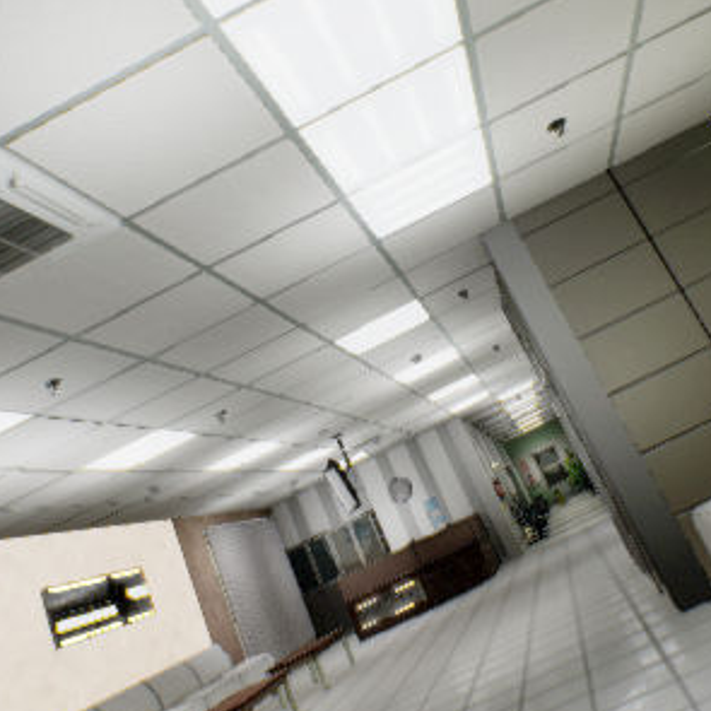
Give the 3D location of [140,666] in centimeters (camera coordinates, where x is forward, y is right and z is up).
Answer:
(1162, -301, -428)

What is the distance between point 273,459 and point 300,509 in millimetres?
6414

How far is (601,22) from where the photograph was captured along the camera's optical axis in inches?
160

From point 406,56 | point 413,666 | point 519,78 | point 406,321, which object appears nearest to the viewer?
point 406,56

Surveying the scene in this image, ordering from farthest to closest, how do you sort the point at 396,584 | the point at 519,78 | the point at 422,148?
the point at 396,584 → the point at 422,148 → the point at 519,78

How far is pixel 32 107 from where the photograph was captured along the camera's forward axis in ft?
9.62

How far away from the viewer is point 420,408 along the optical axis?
577 inches

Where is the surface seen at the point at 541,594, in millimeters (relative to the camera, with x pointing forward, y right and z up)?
(10168, 2372, -2940)

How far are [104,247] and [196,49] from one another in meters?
1.53

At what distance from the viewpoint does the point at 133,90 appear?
10.1ft

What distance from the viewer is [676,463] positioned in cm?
601

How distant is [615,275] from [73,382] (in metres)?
4.37

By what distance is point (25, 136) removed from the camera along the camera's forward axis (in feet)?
10.1

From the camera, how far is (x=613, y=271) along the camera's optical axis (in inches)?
248

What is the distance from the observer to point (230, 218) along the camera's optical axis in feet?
14.6

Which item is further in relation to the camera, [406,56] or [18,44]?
[406,56]

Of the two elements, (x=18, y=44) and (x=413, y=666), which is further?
(x=413, y=666)

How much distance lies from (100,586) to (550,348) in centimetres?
793

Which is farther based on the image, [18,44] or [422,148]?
[422,148]

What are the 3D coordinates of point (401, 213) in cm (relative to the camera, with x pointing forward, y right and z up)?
(544, 33, 105)

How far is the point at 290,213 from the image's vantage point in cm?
471

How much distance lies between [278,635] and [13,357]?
12.4 m

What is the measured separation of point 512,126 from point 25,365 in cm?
358
